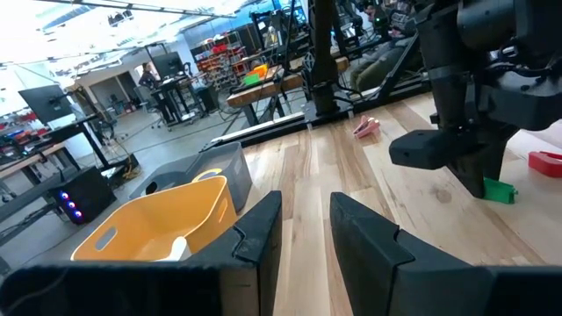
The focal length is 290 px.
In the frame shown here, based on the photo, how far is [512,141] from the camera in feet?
1.329

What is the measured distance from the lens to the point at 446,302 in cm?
4.2

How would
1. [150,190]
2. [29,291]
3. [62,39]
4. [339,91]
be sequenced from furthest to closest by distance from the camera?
1. [62,39]
2. [339,91]
3. [150,190]
4. [29,291]

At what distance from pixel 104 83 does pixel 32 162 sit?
2.139m

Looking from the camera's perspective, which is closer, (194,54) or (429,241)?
(429,241)

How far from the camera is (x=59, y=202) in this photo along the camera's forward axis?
9.714ft

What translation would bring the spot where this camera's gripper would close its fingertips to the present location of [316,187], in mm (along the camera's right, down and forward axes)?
(46, 26, 369)

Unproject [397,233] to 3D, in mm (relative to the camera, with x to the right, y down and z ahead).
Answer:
(29, 18, 71)

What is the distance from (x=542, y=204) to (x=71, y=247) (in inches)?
129.00

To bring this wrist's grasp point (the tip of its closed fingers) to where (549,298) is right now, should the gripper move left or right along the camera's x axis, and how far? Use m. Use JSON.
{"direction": "right", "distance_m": 0.023}

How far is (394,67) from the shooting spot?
0.691 metres

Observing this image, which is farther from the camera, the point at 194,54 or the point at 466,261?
the point at 194,54

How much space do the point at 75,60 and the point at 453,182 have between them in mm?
5512

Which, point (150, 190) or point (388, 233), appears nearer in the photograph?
point (388, 233)

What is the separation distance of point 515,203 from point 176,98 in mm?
5398

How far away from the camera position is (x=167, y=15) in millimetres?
4664

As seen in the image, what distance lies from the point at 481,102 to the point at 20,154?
420.6 cm

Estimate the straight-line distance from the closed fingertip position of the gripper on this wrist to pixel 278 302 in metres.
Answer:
0.228

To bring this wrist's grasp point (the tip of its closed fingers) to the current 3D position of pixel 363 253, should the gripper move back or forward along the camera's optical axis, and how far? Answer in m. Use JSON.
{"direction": "back", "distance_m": 0.036}

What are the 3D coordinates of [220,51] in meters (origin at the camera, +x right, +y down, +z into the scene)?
(-1.035, -1.821, 4.730)

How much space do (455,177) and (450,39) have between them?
18.9 centimetres

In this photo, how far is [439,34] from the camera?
10.65 inches

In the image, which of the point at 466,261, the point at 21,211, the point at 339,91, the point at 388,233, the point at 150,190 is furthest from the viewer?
the point at 21,211

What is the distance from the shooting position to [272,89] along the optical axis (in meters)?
1.786

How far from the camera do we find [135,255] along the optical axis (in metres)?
0.457

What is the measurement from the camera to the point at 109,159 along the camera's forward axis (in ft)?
13.324

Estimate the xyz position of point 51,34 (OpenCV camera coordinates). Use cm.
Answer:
(-341.9, -185.9, 415.2)
